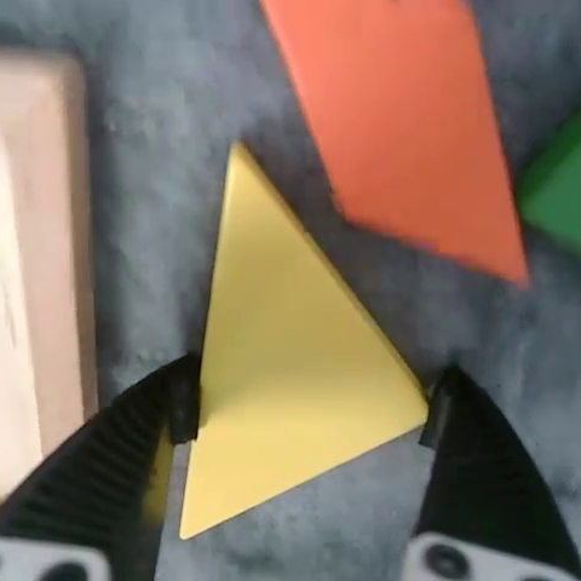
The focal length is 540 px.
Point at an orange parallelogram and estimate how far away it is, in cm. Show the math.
Position in the image: (403, 121)
Edges: (322, 156), (495, 120)
Size in pixels = √((495 - 322)² + (156 - 120)²) = 177 px
True size ≈ 2.5 cm
Distance = focal length · true size / size in pixels = 540 · 2.5 / 177 = 7.6 cm
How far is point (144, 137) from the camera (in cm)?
9.1
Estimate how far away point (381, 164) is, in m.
0.083
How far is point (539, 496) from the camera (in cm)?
8.5
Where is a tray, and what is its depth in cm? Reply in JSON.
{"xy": [58, 242], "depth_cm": 9.5}
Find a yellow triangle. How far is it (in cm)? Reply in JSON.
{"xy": [288, 364], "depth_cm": 11.0}
